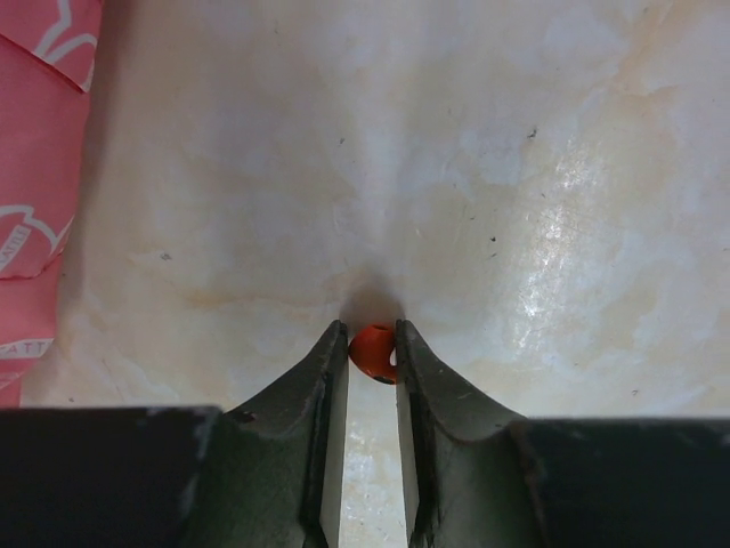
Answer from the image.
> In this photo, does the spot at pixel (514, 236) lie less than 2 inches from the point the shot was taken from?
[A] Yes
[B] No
[B] No
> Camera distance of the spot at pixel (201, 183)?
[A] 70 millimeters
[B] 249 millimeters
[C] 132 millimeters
[C] 132 millimeters
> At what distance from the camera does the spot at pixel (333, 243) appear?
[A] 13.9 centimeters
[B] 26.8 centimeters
[A] 13.9 centimeters
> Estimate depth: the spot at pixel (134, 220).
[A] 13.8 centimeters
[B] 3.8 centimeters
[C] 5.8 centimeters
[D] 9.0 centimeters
[A] 13.8 centimeters
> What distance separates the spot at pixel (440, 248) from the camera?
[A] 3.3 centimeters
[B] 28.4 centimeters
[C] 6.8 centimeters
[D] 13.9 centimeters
[D] 13.9 centimeters
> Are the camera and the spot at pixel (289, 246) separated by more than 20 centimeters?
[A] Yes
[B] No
[B] No
